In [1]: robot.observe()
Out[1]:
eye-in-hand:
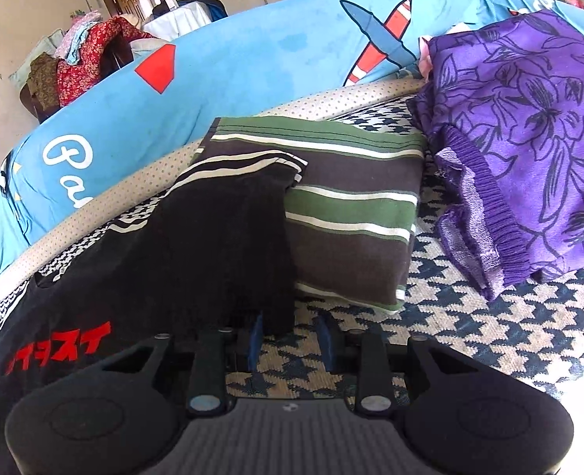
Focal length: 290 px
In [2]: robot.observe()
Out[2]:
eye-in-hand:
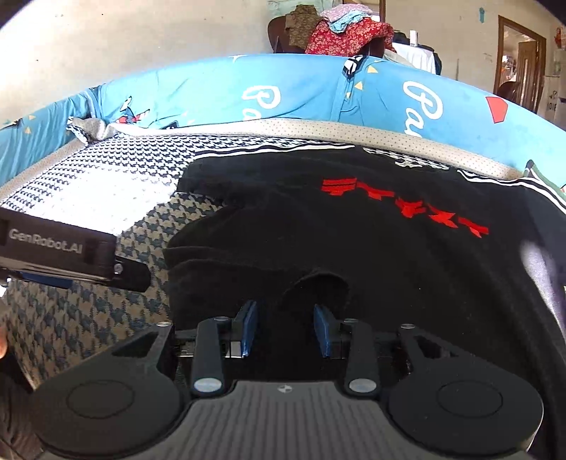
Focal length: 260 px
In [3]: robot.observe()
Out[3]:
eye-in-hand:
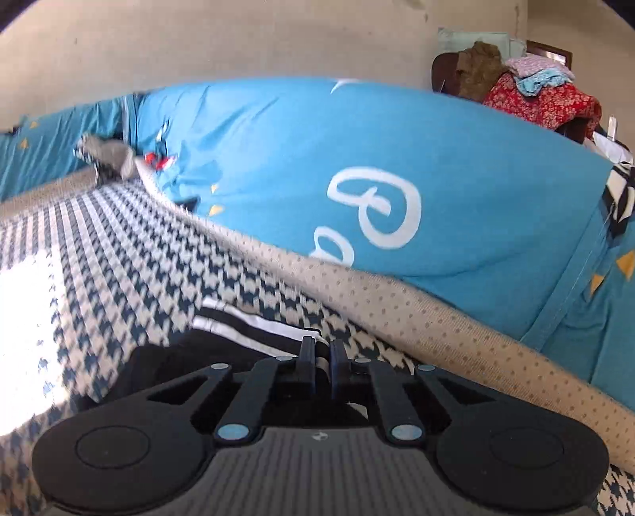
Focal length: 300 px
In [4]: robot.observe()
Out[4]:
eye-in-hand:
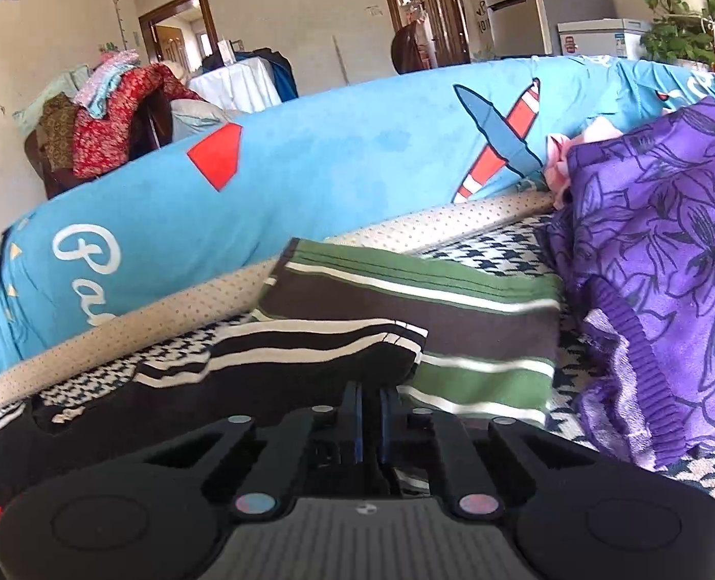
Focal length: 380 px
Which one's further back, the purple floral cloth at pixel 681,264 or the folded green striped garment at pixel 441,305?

The folded green striped garment

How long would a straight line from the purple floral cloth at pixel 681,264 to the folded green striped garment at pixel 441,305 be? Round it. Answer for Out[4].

About 15 cm

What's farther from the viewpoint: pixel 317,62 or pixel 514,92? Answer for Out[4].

Pixel 317,62

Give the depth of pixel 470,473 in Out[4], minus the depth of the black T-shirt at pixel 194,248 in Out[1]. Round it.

-13 cm

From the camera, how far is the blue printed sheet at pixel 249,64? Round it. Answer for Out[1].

About 31 cm

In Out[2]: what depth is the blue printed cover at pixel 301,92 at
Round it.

About 44 cm

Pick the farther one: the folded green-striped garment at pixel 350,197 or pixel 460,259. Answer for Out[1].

The folded green-striped garment at pixel 350,197

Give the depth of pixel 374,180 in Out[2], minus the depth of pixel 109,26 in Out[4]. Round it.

-133 cm

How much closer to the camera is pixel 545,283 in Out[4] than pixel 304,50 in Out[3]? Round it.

46 cm

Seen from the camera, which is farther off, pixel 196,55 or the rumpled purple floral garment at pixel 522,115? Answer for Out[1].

Pixel 196,55

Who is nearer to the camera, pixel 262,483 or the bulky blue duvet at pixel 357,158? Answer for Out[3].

Pixel 262,483

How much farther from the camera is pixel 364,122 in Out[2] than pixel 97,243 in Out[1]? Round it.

15 cm

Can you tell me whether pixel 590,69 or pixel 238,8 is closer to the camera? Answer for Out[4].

Pixel 590,69

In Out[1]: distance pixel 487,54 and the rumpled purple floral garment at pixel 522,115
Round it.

About 9 cm

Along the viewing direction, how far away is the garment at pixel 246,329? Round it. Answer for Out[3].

About 17 cm

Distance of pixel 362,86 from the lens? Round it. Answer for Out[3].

About 22 cm

